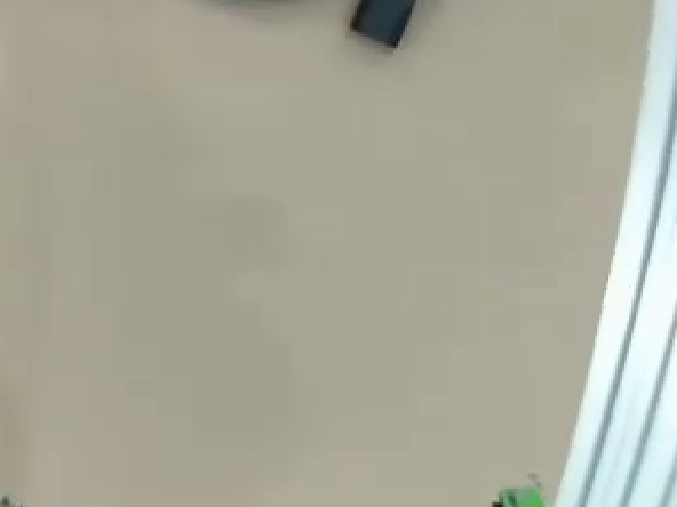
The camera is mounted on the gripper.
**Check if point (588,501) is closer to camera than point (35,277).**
no

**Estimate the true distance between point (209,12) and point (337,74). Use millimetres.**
65 millimetres

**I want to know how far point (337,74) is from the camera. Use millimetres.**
367 millimetres

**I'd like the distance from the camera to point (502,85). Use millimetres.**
364 millimetres

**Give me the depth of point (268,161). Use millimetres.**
372 millimetres

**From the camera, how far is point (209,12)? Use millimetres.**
366 millimetres

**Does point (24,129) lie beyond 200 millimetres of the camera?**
yes

